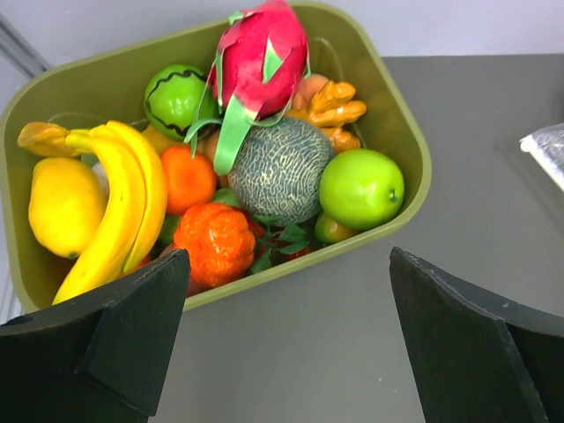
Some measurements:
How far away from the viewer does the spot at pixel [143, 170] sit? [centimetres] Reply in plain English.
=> The estimated depth of the spot at pixel [143, 170] from the camera is 30.7 cm.
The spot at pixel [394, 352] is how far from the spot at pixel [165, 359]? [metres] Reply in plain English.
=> The distance from the spot at pixel [165, 359] to the spot at pixel [394, 352] is 0.367 m.
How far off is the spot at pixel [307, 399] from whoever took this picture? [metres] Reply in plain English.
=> From where the picture was taken, the spot at pixel [307, 399] is about 0.406 m away.
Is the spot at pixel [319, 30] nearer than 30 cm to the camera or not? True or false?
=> False
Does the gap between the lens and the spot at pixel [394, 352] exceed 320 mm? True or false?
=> True
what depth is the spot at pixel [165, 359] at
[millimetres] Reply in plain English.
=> Along the camera's viewing axis, the spot at pixel [165, 359] is 122 mm out.
